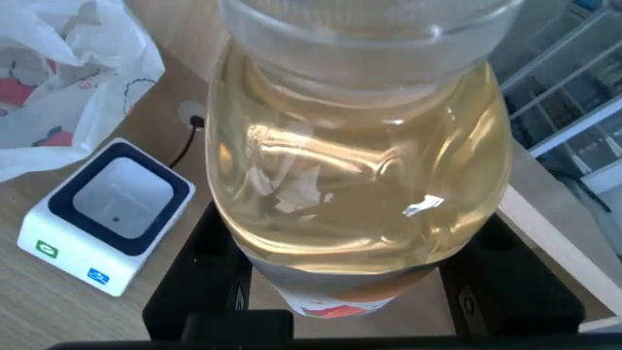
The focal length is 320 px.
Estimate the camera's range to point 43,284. 26.9 centimetres.
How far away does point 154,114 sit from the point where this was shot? 42.7 centimetres.
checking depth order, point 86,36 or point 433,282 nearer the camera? Point 86,36.
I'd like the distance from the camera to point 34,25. 31.0 centimetres.
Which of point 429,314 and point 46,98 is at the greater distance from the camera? Point 429,314.
